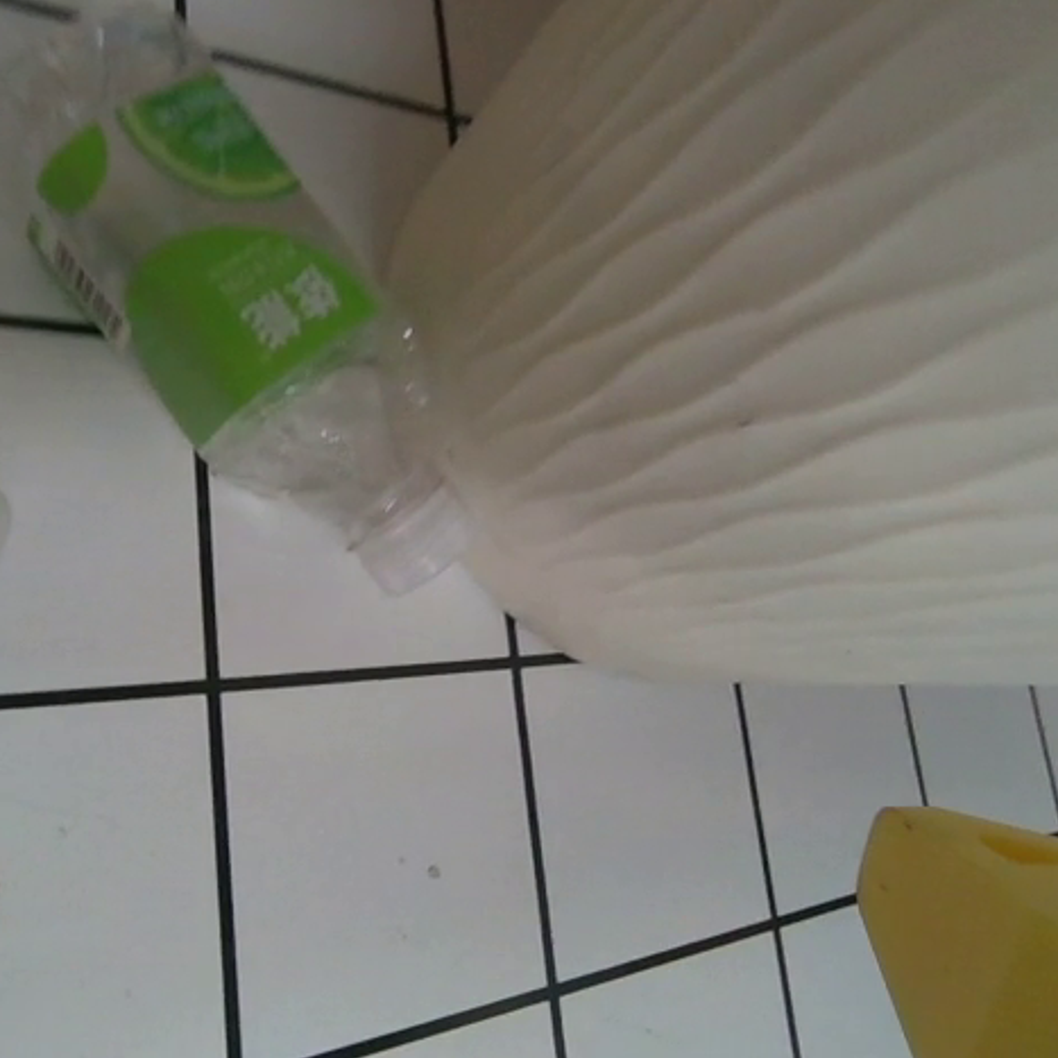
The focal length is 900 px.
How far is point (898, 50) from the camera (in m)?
0.128
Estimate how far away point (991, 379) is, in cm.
13.3
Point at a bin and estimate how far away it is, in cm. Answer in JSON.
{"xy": [778, 313], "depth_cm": 15.6}
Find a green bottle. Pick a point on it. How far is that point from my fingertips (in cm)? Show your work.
Where the fingertips would meet: at (423, 848), depth ~ 9.4 cm
Green bottle: at (245, 338), depth ~ 21.0 cm
Forward = object depth - fingertip depth = 21.0 - 9.4 = 11.6 cm
Right of the fingertips ~ -4.0 cm
Down from the fingertips ~ -7.7 cm
Total distance = sqrt(forward**2 + right**2 + down**2) = sqrt(11.6**2 + (-4.0)**2 + (-7.7)**2) = 14.5 cm
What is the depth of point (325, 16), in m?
0.312
